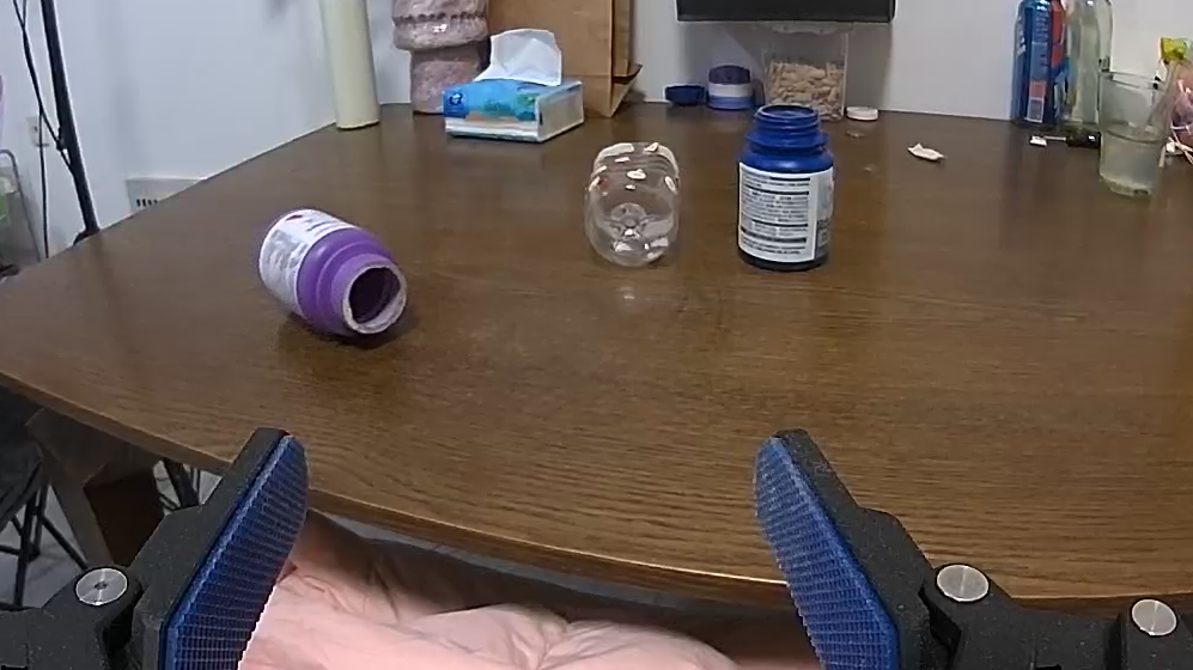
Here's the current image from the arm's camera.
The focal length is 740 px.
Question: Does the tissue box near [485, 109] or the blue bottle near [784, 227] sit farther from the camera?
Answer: the tissue box

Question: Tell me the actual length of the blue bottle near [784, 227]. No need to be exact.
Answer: approx. 10 centimetres

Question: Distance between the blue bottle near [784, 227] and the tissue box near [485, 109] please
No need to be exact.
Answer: approx. 46 centimetres

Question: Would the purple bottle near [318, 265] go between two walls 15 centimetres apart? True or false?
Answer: true

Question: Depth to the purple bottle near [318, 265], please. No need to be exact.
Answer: approx. 40 centimetres

